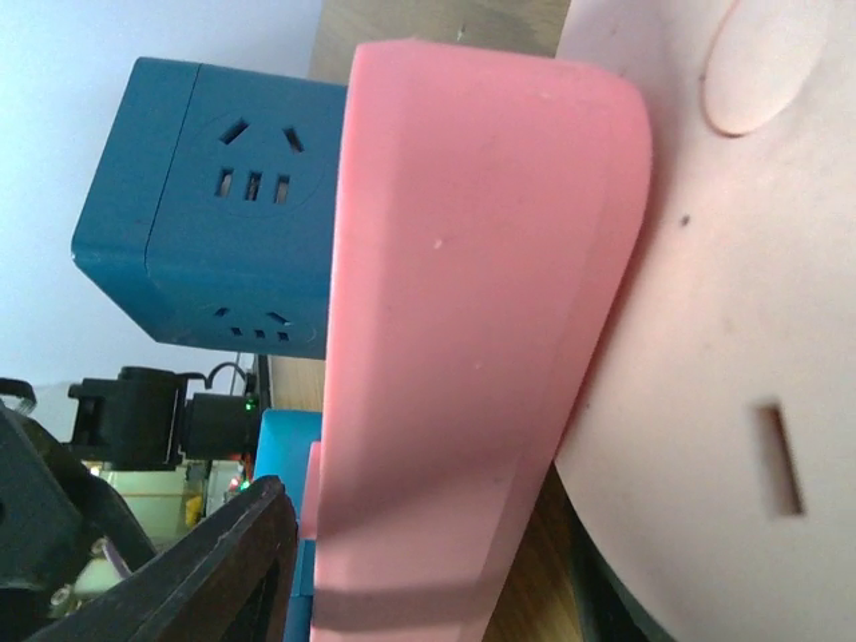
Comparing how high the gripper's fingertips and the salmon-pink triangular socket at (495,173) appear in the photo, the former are lower.
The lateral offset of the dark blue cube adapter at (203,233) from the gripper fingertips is 4.8 cm to the left.
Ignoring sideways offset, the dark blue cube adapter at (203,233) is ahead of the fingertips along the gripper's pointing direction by 3.6 cm.
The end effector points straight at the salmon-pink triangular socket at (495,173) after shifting 0.6 cm to the right and 6.3 cm up.
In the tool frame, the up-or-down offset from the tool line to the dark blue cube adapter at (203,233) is 4.0 cm up.
